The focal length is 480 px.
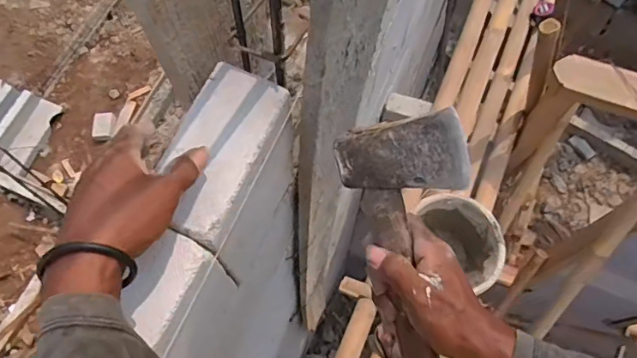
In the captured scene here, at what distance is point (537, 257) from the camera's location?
2.367 meters

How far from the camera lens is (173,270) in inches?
14.74

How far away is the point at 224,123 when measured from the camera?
42.8 centimetres

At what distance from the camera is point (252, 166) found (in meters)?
0.417

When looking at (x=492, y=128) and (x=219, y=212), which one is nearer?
(x=219, y=212)

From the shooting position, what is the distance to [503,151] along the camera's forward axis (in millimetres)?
1565

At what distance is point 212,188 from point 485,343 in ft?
0.816

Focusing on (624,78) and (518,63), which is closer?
(624,78)

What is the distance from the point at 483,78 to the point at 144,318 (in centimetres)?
153.3

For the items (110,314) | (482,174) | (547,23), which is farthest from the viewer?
(482,174)

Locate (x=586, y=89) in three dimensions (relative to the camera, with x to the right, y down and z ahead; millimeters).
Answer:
(684, -227, 1280)

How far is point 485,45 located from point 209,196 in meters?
1.553

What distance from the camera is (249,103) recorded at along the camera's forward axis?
43.6 cm

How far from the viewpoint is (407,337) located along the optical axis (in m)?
0.431

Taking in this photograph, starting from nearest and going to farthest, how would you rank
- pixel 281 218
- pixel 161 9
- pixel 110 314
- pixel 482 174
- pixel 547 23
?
pixel 110 314, pixel 161 9, pixel 281 218, pixel 547 23, pixel 482 174

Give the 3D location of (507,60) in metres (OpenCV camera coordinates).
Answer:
(0.640, -0.400, 1.690)

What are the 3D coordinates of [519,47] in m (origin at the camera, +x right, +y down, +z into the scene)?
(0.686, -0.449, 1.714)

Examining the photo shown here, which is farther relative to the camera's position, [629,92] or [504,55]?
[504,55]

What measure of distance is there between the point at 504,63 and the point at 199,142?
1498mm

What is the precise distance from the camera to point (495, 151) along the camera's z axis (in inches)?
62.11

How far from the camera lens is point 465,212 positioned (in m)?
1.293

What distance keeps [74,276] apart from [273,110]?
221mm
